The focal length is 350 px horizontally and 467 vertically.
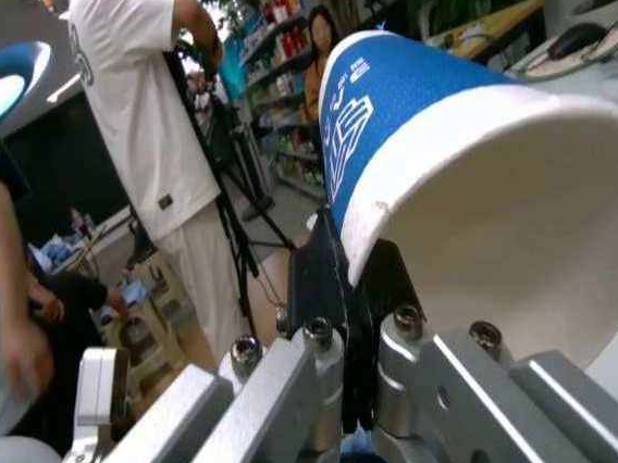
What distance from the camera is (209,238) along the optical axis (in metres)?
1.287

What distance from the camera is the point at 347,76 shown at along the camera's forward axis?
0.141 m

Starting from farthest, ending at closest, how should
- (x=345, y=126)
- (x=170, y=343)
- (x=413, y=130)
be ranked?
(x=170, y=343)
(x=345, y=126)
(x=413, y=130)

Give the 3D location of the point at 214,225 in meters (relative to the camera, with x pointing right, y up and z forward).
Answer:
(-0.352, 0.017, 1.301)

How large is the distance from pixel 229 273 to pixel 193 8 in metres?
0.702

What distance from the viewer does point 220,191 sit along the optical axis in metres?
1.293

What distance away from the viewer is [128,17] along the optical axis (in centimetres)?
101.3

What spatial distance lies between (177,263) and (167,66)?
0.519 m

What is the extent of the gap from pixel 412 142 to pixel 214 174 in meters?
1.265

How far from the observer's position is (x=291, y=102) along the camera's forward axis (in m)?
3.486

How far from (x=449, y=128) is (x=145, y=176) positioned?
1245mm

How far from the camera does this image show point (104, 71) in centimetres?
105.4

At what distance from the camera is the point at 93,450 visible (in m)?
0.241

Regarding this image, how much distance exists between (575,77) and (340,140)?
0.815 metres

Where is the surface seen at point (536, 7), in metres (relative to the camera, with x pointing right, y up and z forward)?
(1.012, 0.748, 1.582)

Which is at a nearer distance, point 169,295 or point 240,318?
point 240,318

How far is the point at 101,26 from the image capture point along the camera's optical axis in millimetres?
1018

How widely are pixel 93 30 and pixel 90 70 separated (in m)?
0.088

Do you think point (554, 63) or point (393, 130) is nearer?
point (393, 130)

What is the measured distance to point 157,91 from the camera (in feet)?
3.671

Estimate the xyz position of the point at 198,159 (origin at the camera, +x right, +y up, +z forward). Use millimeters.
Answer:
(-393, 192, 1233)

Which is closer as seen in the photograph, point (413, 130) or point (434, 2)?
point (413, 130)

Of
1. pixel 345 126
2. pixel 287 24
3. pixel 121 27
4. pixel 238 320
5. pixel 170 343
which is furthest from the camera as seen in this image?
pixel 287 24
